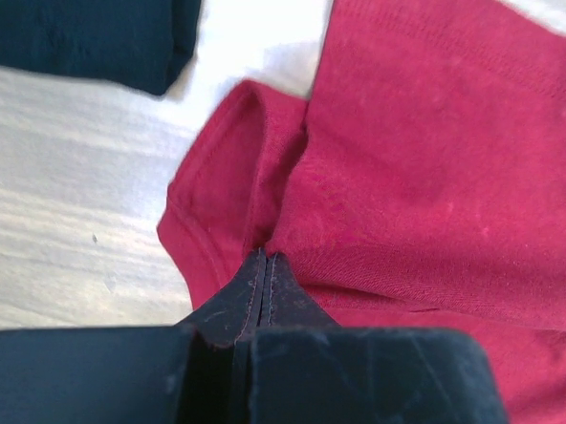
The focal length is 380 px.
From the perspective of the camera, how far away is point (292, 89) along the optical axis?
17.0 centimetres

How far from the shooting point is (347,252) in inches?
6.94

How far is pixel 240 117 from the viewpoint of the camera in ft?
0.564

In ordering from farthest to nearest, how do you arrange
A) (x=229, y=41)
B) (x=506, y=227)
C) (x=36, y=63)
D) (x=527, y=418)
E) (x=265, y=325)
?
1. (x=527, y=418)
2. (x=506, y=227)
3. (x=229, y=41)
4. (x=36, y=63)
5. (x=265, y=325)

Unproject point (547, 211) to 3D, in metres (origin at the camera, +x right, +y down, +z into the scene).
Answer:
(0.133, 0.000, 0.186)

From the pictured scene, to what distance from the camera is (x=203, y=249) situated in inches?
7.24

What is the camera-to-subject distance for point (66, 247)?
0.626ft

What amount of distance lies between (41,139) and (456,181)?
198mm

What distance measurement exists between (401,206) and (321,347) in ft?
0.507

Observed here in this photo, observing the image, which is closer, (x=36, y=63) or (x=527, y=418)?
(x=36, y=63)

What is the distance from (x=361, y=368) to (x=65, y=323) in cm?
21.9

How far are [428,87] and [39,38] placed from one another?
16.0 cm

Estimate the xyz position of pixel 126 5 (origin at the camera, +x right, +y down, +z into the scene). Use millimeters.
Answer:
(-56, -74, 133)

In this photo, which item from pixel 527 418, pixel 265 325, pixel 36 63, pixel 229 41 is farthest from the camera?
pixel 527 418

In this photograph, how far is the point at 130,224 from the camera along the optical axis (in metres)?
0.188

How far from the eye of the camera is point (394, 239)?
179 millimetres

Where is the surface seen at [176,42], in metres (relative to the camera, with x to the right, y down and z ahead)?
(-0.043, -0.069, 0.152)

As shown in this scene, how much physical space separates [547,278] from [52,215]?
25.5 centimetres

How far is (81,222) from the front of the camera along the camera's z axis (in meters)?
0.187

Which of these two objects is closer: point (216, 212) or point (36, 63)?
point (36, 63)

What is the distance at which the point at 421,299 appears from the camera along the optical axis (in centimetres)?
18.5

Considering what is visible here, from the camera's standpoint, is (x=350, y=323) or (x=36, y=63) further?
(x=350, y=323)

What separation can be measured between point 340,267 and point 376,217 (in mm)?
29
